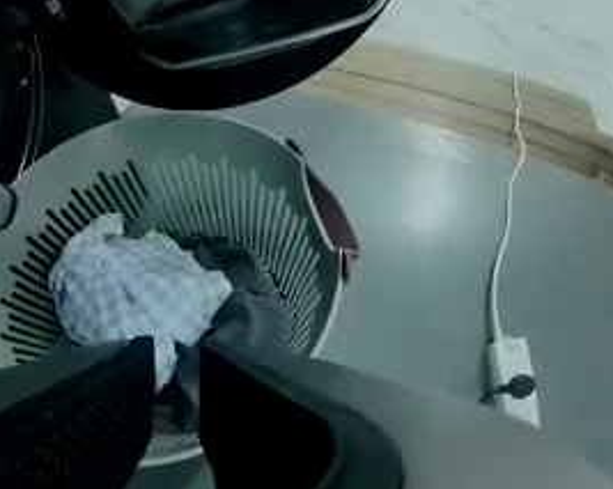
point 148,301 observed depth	36 cm
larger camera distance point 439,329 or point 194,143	Point 439,329
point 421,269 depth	60 cm
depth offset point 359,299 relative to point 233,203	13 cm
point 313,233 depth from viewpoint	35 cm
